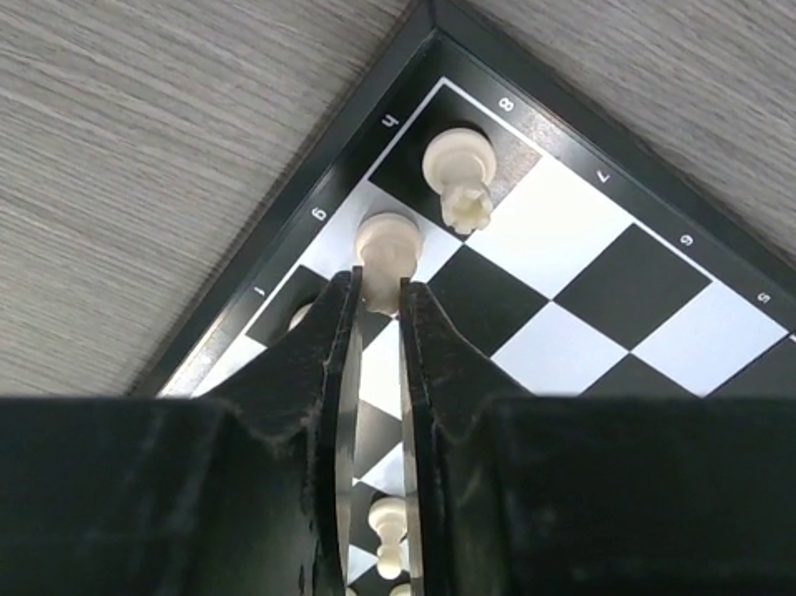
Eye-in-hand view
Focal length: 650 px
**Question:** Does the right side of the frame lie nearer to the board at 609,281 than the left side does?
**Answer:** yes

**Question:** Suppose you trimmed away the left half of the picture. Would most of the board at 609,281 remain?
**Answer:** yes

